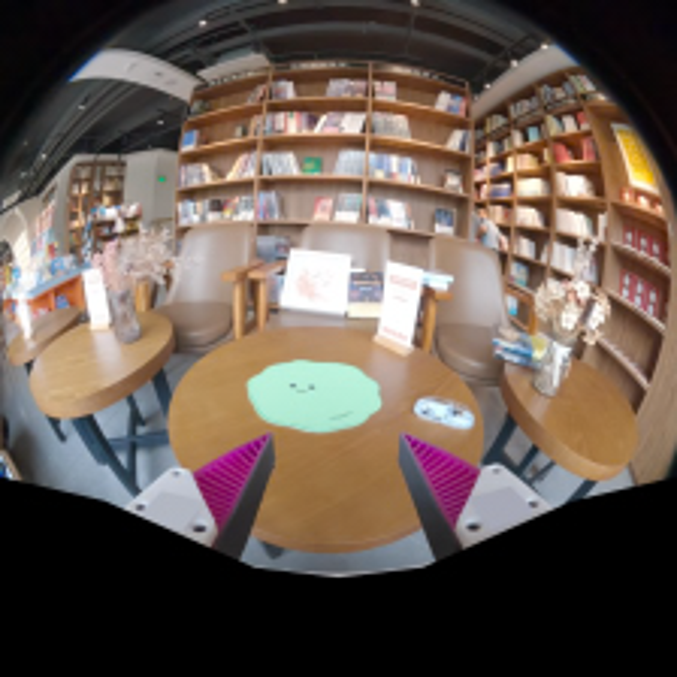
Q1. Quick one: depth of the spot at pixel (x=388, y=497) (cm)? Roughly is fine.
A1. Close to 30cm.

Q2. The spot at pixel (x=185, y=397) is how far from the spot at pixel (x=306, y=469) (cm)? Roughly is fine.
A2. About 28cm apart.

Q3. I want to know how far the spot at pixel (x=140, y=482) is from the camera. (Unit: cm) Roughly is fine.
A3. Roughly 68cm from the viewpoint.

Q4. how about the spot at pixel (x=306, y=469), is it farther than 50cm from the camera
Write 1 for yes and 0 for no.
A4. 0

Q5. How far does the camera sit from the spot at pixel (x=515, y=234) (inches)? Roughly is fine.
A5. The camera is 100in from the spot at pixel (x=515, y=234).

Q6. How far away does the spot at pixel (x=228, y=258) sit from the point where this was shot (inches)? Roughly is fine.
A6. The camera is 49in from the spot at pixel (x=228, y=258).

